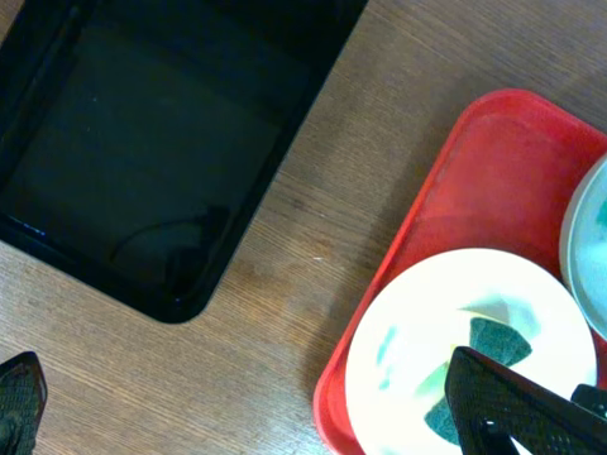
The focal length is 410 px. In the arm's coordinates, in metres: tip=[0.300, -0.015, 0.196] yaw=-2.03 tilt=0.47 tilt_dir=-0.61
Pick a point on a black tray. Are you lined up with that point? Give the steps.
Black tray: pixel (134, 151)
Going straight down, the gripper lands at: (225, 279)
Error right in the image ≈ -0.065 m
Error up in the image ≈ 0.089 m
Image right, in the arm's axes = (cos(yaw), sin(yaw)) = (cos(-2.03), sin(-2.03)) = (-0.443, -0.896)
Image up, in the arm's axes = (-sin(yaw), cos(yaw)) = (0.896, -0.443)
Move = error right × image right + error up × image up = -0.065 × (-0.443, -0.896) + 0.089 × (0.896, -0.443) = (0.109, 0.019) m
Goal = tip + move = (0.300, -0.015) + (0.109, 0.019) = (0.409, 0.004) m
Length of the move = √(0.109² + 0.019²) = 0.111 m
Lined up (within 0.02 m)? 0.111 ≥ 0.02, so no
